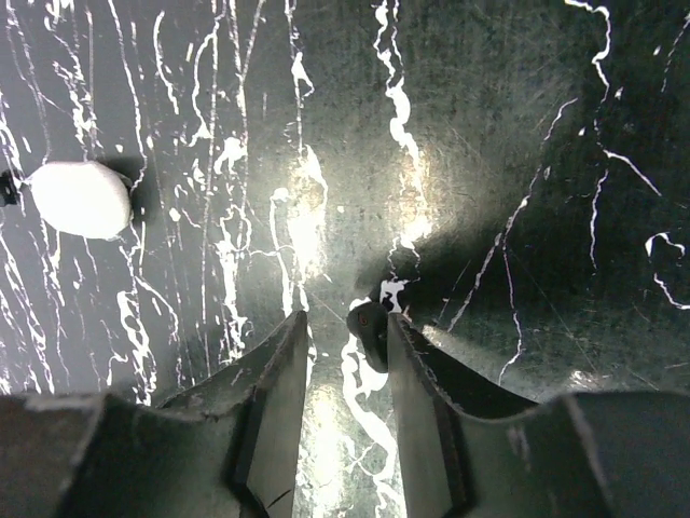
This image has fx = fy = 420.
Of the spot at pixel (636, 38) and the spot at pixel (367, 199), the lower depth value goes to the spot at pixel (636, 38).
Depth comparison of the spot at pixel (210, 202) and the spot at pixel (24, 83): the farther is the spot at pixel (24, 83).
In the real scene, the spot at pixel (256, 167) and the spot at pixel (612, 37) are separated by 4.9 in, point to point.
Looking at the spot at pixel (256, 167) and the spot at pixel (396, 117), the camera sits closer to the spot at pixel (396, 117).
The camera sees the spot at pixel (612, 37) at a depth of 4.0 in.
